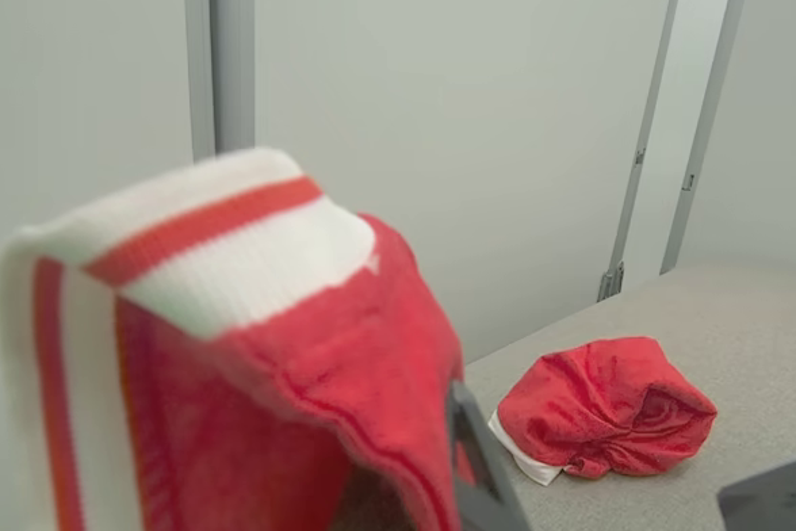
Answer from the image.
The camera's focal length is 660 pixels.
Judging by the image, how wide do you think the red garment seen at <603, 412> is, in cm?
12.1 cm

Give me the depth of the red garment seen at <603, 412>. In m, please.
0.520 m

